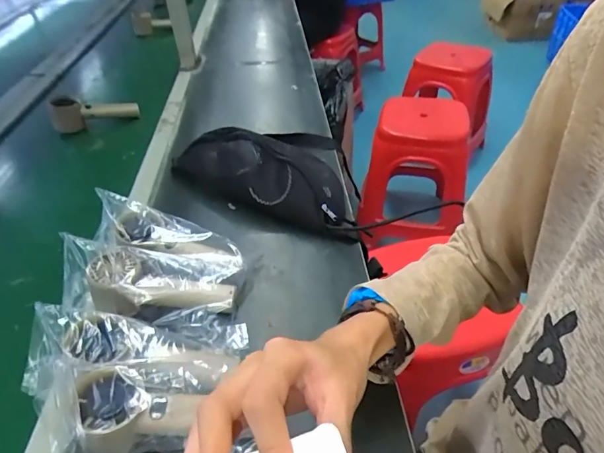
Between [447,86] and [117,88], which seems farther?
[447,86]

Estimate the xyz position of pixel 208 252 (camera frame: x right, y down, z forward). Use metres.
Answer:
(-0.112, 0.031, 0.494)

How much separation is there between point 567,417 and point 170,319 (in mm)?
357

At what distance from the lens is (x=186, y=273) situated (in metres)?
0.464

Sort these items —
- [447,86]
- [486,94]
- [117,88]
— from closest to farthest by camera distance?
[117,88], [447,86], [486,94]

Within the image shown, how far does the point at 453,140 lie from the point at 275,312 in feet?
3.581

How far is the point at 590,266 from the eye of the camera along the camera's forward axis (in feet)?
0.740

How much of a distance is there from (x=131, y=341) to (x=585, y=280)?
14.01 inches

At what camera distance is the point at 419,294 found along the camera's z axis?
354 mm

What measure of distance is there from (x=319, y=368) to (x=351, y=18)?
9.239 ft

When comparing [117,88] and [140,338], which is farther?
[117,88]

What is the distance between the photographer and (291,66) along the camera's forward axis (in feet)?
3.578

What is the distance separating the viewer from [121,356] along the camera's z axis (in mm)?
364

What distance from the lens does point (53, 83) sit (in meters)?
0.979

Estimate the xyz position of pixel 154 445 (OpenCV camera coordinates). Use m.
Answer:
(-0.127, 0.188, 0.353)

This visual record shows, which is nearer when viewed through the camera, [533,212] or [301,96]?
[533,212]

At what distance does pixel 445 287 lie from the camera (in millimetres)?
370

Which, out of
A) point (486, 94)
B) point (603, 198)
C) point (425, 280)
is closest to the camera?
point (603, 198)

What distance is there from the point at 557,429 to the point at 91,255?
0.431 m

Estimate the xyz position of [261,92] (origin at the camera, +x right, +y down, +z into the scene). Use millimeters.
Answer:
(-105, -346, 1060)

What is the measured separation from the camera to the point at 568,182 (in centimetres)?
25.9

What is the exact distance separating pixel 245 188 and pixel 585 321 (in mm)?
461

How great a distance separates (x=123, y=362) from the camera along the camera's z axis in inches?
13.89
